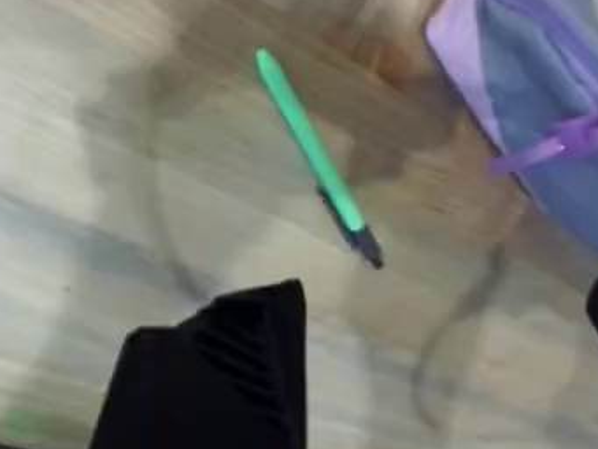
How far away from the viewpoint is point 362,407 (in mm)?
438

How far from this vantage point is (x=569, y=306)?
1.484ft

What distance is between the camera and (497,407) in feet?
1.575

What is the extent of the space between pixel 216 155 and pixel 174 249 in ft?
0.189

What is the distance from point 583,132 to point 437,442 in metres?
0.290

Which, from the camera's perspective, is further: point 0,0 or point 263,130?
point 263,130

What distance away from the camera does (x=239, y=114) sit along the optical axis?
32.0cm

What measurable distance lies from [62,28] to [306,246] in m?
0.167

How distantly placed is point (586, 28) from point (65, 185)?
0.245 m

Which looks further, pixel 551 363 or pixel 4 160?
pixel 551 363

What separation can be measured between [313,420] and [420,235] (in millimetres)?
148

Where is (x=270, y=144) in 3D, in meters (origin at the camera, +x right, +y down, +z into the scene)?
(-0.014, -0.041, 0.332)

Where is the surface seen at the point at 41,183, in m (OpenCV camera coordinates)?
(-0.123, -0.019, 0.307)

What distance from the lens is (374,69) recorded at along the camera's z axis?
33.0cm

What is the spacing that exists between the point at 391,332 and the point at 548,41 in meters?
0.210

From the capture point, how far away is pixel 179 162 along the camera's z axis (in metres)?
0.322

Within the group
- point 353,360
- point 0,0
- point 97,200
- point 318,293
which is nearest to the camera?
point 0,0

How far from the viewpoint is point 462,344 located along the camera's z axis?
43.9 cm

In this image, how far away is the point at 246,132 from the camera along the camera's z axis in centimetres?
32.5

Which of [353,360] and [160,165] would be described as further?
[353,360]

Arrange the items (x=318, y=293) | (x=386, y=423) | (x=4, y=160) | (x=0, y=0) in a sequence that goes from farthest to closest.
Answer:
1. (x=386, y=423)
2. (x=318, y=293)
3. (x=4, y=160)
4. (x=0, y=0)

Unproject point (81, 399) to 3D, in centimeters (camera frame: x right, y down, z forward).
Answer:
(-12.7, 10.2, 36.9)

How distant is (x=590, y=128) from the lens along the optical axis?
273mm
